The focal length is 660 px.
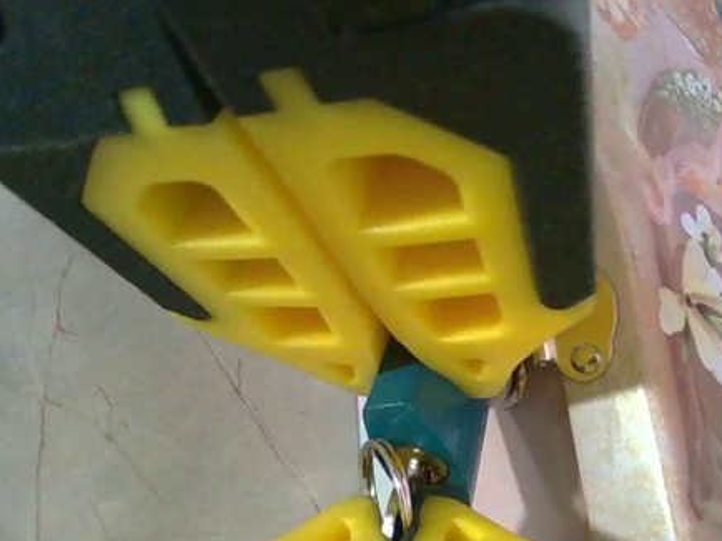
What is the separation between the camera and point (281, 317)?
0.080 meters

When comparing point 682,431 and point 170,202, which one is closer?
point 170,202

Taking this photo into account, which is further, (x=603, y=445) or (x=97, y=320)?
(x=97, y=320)

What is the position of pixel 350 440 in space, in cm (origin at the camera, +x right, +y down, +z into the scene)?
(-0.3, 4.2, 16.0)

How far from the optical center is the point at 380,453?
0.086 meters

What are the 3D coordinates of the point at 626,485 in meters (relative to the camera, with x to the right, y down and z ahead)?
(0.039, 0.031, 0.093)

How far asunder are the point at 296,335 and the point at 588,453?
50 millimetres

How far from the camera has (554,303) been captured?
6.4 centimetres

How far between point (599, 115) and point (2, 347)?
11.9 centimetres

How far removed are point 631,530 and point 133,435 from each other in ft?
0.313

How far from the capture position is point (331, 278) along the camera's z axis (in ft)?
0.215

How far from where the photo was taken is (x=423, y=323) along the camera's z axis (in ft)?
0.232

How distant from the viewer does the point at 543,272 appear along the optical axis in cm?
5.8

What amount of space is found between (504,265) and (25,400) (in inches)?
4.17

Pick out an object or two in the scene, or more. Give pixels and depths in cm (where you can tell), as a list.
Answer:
- silvery key ring (395, 475)
- blue padlock (423, 400): 8.5 cm

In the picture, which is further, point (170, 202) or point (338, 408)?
point (338, 408)

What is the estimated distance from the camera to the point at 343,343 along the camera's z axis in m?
0.080

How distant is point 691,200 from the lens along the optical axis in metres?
0.121
